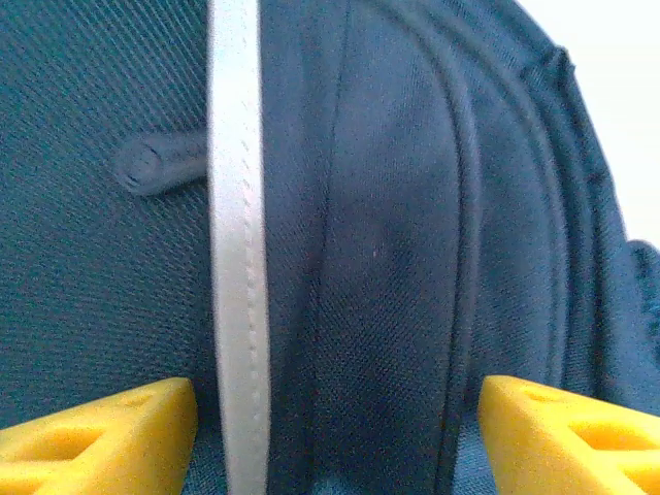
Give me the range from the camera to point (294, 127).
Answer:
About 9.0 cm from the camera.
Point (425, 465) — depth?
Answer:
It's about 10.1 cm away.
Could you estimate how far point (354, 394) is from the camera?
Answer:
Depth: 9.7 cm.
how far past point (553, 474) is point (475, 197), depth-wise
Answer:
Roughly 3.9 cm.
